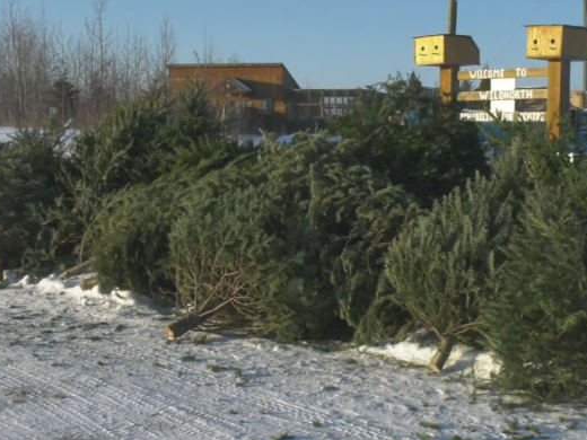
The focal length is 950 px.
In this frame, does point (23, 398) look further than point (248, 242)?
No

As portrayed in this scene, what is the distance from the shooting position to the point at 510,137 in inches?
314

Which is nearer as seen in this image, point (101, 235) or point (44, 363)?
point (44, 363)

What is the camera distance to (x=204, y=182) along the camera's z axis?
30.2 ft

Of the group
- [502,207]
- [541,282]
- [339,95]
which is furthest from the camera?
[339,95]

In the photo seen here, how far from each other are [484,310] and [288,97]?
27.1 metres

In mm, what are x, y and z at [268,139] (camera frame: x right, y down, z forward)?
(-242, -776, 9207)

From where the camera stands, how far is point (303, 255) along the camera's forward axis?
7.82 metres

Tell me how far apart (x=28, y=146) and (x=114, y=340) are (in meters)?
4.22

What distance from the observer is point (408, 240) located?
709 centimetres

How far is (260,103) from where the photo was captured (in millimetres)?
30428

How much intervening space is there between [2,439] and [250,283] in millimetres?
2831

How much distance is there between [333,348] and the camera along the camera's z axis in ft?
25.4

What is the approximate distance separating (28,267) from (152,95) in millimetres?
2622

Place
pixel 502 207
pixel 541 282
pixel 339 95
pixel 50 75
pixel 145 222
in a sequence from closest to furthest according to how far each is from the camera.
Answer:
1. pixel 541 282
2. pixel 502 207
3. pixel 145 222
4. pixel 339 95
5. pixel 50 75

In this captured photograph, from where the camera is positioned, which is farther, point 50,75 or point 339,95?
point 50,75

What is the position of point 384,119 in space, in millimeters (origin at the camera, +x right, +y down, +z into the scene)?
(890, -988, 9314)

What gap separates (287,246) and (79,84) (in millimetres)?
30719

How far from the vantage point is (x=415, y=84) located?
9501 mm

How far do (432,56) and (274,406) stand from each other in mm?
5588

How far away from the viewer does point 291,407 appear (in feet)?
20.0

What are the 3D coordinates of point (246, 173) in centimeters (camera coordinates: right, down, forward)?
(-44, -44, 901)

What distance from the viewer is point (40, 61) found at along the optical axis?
39682mm
